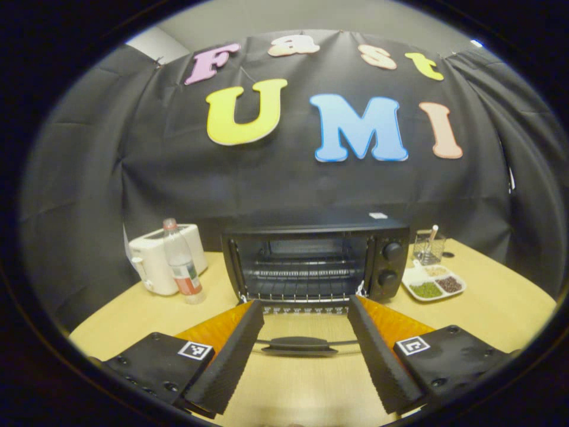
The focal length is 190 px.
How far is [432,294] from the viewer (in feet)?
0.921

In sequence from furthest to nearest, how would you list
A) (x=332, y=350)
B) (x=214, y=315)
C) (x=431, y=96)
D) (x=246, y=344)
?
1. (x=431, y=96)
2. (x=214, y=315)
3. (x=332, y=350)
4. (x=246, y=344)

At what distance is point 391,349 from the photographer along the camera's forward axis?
0.193ft

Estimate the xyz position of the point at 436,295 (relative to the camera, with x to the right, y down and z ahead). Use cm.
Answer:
(32.4, 20.1, 27.3)

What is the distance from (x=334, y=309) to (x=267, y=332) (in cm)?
14.5

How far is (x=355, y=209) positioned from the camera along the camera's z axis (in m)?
0.651

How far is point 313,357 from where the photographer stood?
0.682 feet

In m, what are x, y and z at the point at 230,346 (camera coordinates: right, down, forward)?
(-0.031, 0.080, 0.075)

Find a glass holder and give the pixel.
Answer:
(428, 246)

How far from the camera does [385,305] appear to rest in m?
0.316

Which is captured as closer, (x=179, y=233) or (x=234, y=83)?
(x=179, y=233)

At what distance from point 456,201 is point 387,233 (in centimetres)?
67.2

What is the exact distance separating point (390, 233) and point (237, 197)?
0.547 m

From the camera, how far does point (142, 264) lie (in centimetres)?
35.9

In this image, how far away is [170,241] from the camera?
35.7 centimetres

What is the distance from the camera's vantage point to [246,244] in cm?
37.6

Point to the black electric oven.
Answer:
(315, 261)

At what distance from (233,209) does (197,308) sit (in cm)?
42.6

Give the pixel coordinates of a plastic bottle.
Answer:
(181, 267)

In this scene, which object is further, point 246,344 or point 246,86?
point 246,86
